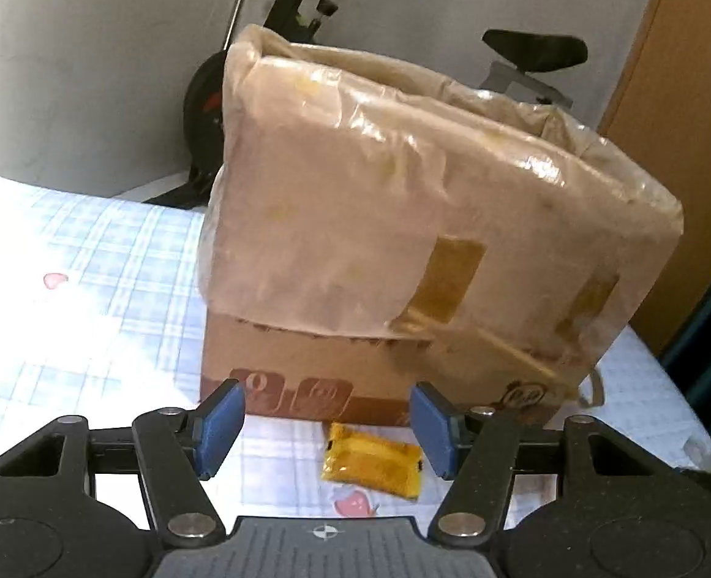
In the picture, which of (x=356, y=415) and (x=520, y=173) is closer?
(x=520, y=173)

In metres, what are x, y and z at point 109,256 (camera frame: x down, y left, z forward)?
(-0.030, 0.234, 0.390)

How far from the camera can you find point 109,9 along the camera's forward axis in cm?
83.0

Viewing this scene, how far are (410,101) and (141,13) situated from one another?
1.103 metres

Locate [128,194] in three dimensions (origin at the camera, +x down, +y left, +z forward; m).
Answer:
(-0.290, 0.703, 1.270)

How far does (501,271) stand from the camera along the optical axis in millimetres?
247

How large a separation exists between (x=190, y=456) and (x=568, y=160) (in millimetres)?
214

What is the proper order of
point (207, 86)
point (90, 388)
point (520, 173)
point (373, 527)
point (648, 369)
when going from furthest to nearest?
point (207, 86), point (648, 369), point (90, 388), point (520, 173), point (373, 527)

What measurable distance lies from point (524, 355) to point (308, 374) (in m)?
0.148

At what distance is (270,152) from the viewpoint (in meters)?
0.182

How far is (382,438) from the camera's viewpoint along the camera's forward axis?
32.6 centimetres

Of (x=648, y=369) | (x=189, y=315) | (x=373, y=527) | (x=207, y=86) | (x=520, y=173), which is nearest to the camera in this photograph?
(x=373, y=527)

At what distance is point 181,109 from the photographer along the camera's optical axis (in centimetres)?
123.4

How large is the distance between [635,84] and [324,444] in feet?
2.023

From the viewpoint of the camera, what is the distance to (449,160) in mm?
199

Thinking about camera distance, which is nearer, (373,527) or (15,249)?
(373,527)

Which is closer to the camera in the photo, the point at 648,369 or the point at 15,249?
the point at 15,249

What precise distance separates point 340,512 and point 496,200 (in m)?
0.212

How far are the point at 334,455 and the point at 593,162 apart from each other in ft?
0.997

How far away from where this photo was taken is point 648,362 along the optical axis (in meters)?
0.533

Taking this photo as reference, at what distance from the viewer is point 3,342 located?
27.2 cm

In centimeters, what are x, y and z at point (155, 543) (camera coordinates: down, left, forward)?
(3.9, 3.0, 5.6)

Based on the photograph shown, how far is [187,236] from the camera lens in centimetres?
45.6
